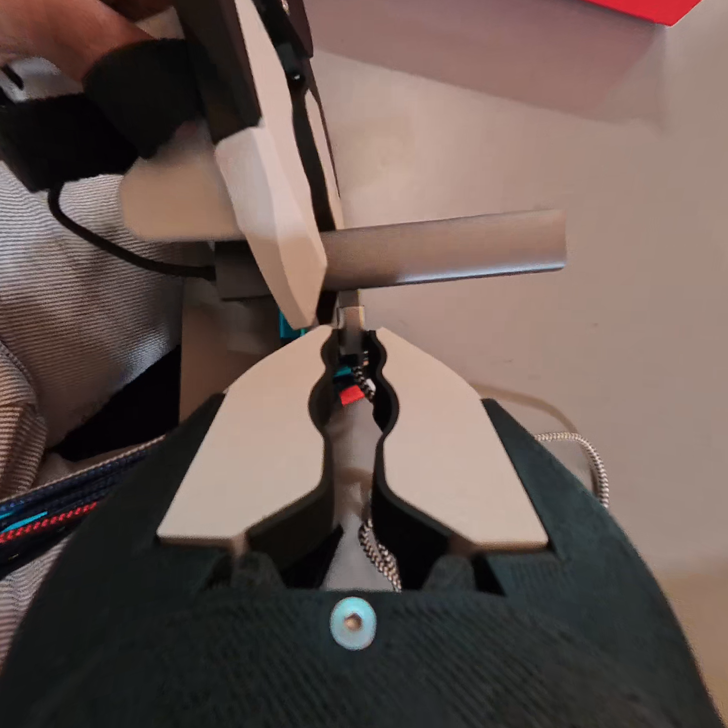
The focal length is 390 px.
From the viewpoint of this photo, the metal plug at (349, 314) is 14 cm away.
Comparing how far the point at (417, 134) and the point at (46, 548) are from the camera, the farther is the point at (417, 134).
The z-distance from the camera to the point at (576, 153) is 24 cm.
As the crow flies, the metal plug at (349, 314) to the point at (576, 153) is 20 cm.
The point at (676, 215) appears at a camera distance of 25 cm.
